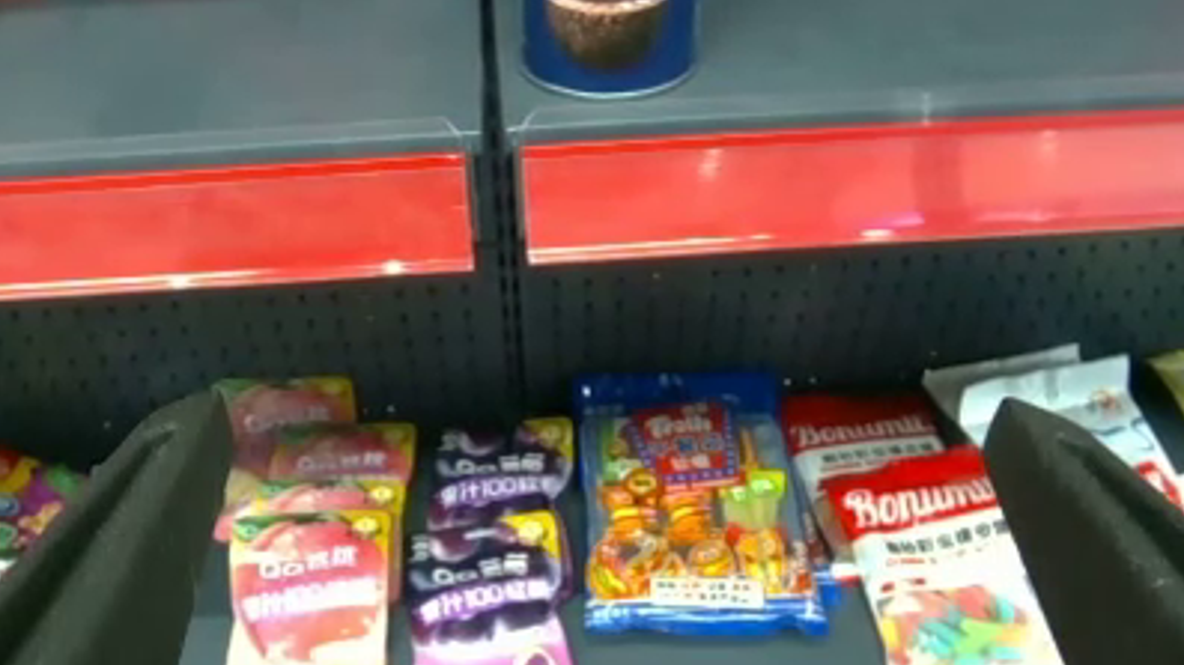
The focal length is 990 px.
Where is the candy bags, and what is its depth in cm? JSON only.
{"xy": [481, 565], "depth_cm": 73.1}
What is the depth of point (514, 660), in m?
0.67
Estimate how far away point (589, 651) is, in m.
0.69
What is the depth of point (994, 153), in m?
0.37
